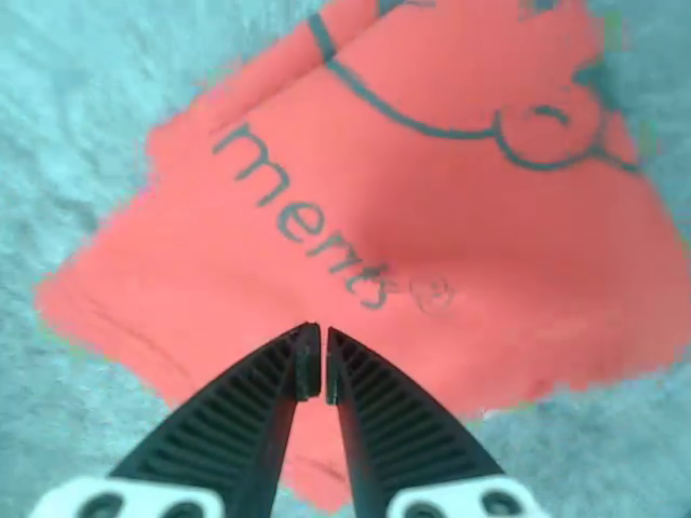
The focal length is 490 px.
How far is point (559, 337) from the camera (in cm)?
18.3
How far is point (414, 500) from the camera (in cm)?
7.2
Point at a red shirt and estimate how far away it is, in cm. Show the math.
Position in the image: (432, 193)
Edges: (125, 208), (663, 208)
Size in the image = 663 - 125 = 538 px
Real size: about 17.9 cm
Depth = focal length * real size / size in the image = 490 * 17.9 / 538 = 16.3 cm
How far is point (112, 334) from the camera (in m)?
0.188
